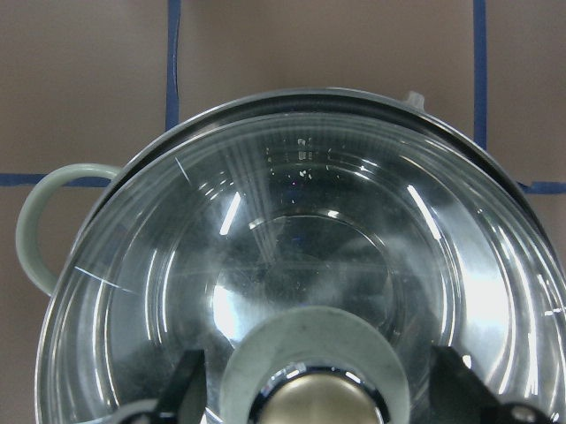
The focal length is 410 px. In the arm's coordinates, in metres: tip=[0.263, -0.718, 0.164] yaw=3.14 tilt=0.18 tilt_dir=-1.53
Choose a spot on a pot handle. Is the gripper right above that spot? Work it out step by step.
Pot handle: pixel (42, 277)
Spot straight below the gripper: (315, 359)
Error right in the image ≈ -0.130 m
Error up in the image ≈ 0.032 m
Image right, in the arm's axes = (cos(yaw), sin(yaw)) = (cos(3.14), sin(3.14)) = (-1.000, 0.002)
Image up, in the arm's axes = (-sin(yaw), cos(yaw)) = (-0.002, -1.000)
Move = error right × image right + error up × image up = -0.130 × (-1.000, 0.002) + 0.032 × (-0.002, -1.000) = (0.130, -0.032) m
Target = tip + move = (0.263, -0.718) + (0.130, -0.032) = (0.393, -0.750) m
Length of the move = √(0.130² + (-0.032)²) = 0.134 m
Lined up (within 0.02 m)? 0.134 ≥ 0.02, so no
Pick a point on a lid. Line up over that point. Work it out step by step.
Lid: pixel (447, 262)
Spot straight below the gripper: (315, 359)
Error right in the image ≈ 0.086 m
Error up in the image ≈ 0.031 m
Image right, in the arm's axes = (cos(yaw), sin(yaw)) = (cos(3.14), sin(3.14)) = (-1.000, 0.002)
Image up, in the arm's axes = (-sin(yaw), cos(yaw)) = (-0.002, -1.000)
Move = error right × image right + error up × image up = 0.086 × (-1.000, 0.002) + 0.031 × (-0.002, -1.000) = (-0.086, -0.031) m
Target = tip + move = (0.263, -0.718) + (-0.086, -0.031) = (0.177, -0.749) m
Length of the move = √((-0.086)² + (-0.031)²) = 0.091 m
Lined up before moving (within 0.02 m)? 0.091 ≥ 0.02, so no
